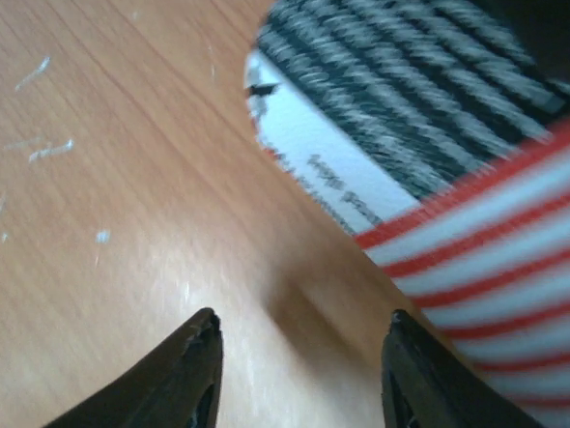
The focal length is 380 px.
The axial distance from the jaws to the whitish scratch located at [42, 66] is 72 millimetres.
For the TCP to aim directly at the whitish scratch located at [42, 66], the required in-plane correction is 95 millimetres left and 51 millimetres up.
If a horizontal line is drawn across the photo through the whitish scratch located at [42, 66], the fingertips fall below it.
